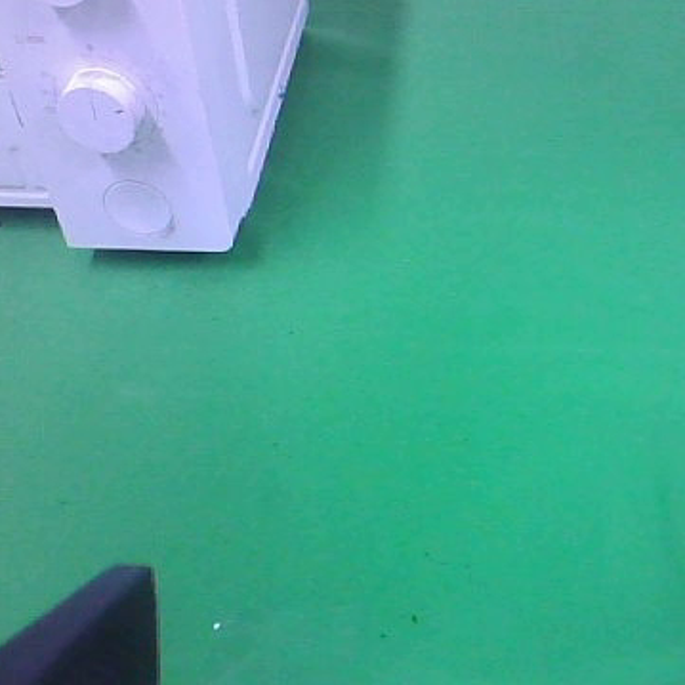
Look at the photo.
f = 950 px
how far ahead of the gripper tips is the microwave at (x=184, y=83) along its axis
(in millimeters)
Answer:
371
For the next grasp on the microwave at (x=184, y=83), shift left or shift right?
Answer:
left
